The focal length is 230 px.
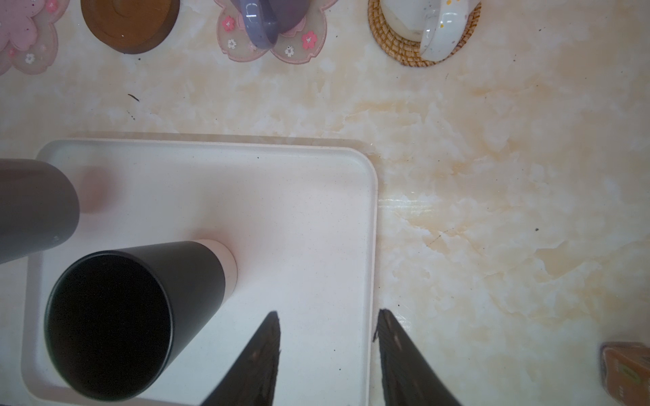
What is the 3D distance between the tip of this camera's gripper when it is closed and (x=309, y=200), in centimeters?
15.0

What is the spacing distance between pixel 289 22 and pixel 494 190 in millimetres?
256

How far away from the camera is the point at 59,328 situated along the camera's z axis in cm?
14.7

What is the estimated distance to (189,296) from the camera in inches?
6.23

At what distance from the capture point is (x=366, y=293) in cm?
22.9

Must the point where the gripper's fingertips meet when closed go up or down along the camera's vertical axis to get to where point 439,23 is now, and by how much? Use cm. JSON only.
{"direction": "up", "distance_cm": 15.3}

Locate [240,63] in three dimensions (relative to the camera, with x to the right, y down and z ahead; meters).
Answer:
(-0.094, -0.135, 0.248)

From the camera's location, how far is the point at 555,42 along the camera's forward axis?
0.719 feet

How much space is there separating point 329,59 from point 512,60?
180 mm

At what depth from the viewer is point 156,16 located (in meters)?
0.247

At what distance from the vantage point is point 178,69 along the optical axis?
25.4cm

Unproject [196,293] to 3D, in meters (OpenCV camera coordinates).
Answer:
(-0.095, 0.067, 0.168)

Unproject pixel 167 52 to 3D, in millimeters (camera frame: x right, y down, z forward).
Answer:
(-178, -151, 256)

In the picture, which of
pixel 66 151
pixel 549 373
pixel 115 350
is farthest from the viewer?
pixel 66 151

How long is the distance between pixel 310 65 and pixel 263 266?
8.01 inches

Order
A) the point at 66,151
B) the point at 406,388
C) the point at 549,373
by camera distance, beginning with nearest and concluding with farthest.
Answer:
1. the point at 406,388
2. the point at 549,373
3. the point at 66,151

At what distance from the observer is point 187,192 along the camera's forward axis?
248 mm

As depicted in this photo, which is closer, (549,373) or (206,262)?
(206,262)

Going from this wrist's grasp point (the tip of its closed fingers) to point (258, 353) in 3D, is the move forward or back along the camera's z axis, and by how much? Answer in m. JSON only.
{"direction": "back", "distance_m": 0.022}

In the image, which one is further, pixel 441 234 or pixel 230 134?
pixel 230 134

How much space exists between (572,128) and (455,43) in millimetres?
166

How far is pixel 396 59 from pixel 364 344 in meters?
0.271

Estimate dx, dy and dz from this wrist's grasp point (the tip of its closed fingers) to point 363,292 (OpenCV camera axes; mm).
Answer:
(37, 39, 134)

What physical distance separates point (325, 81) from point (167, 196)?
20.7cm

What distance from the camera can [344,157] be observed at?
9.19 inches

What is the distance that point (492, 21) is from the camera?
0.225 meters

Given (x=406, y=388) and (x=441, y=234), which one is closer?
(x=406, y=388)
